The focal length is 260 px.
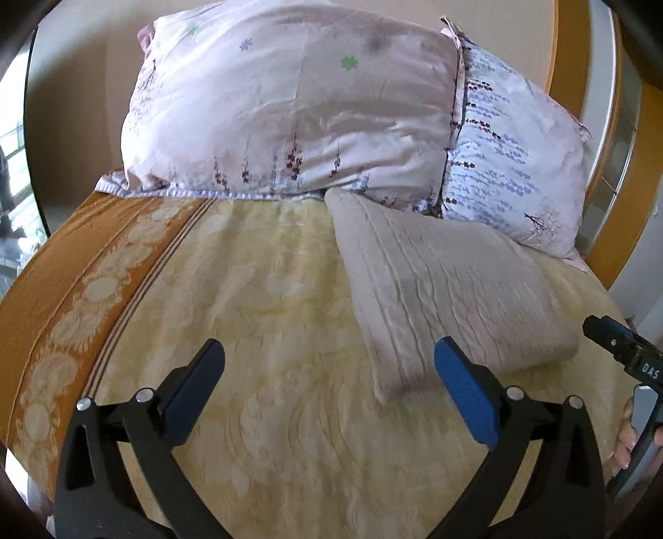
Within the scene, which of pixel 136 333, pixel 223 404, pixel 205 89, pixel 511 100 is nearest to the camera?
pixel 223 404

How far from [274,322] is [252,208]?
0.190 meters

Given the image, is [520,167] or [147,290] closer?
[147,290]

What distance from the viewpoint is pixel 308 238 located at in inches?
10.98

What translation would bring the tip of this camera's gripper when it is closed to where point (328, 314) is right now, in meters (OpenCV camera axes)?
(-0.001, 0.000, 0.071)

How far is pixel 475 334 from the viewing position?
15.8 cm

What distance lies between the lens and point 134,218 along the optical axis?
0.270 m

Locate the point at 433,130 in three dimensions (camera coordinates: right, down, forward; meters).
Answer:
(0.159, -0.215, 0.326)

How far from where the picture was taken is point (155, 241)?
9.48 inches

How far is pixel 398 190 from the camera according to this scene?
332mm

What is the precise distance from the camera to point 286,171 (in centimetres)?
30.7

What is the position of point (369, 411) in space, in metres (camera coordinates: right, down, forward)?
(0.024, 0.087, 0.141)

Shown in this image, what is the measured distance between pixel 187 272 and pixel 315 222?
0.161 m

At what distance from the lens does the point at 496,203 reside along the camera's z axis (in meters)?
0.333

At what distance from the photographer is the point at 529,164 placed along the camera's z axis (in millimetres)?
306

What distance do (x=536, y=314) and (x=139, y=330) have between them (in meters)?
0.355

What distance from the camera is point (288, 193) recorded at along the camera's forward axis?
0.338m

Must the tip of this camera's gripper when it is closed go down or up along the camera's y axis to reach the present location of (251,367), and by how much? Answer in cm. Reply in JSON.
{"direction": "down", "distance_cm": 2.8}

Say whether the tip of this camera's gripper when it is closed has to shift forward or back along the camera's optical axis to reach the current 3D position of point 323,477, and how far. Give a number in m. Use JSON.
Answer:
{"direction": "back", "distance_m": 0.026}

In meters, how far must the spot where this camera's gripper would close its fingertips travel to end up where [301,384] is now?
0.044

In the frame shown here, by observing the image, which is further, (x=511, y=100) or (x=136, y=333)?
(x=511, y=100)

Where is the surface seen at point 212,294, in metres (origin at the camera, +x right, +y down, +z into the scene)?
(-0.098, 0.019, 0.197)

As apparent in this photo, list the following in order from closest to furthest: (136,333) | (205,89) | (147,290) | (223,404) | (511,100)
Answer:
(223,404), (136,333), (147,290), (205,89), (511,100)

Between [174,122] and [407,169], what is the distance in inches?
12.95

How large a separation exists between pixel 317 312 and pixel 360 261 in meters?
0.053

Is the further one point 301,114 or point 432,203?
point 432,203

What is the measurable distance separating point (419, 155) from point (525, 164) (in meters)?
0.200
